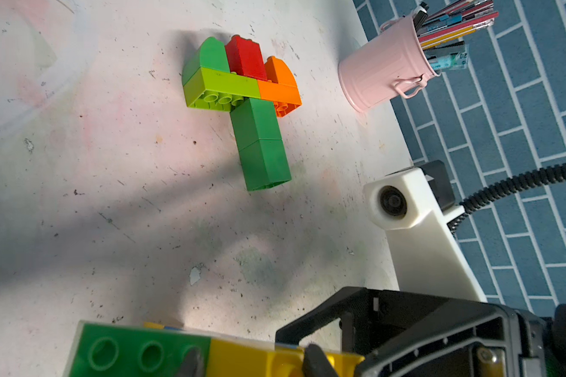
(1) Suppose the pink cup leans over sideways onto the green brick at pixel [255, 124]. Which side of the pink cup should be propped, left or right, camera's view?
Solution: left
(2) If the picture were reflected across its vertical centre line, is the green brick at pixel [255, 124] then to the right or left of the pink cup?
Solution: right
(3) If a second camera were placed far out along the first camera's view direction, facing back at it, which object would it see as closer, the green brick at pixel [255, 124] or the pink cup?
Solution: the pink cup
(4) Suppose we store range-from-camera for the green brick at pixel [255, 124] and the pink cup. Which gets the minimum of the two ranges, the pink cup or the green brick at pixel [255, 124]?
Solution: the green brick
